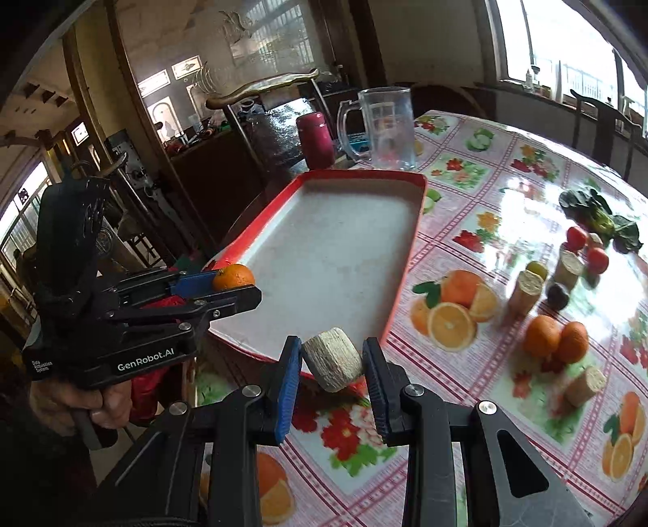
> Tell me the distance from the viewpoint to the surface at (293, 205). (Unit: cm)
37.7 cm
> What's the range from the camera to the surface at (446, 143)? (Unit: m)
0.401 m
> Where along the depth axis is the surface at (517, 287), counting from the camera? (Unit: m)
0.169 m
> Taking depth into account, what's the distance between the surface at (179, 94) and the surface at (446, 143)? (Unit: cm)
531.3 cm
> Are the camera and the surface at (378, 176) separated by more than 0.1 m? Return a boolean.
True
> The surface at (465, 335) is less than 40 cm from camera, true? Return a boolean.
True
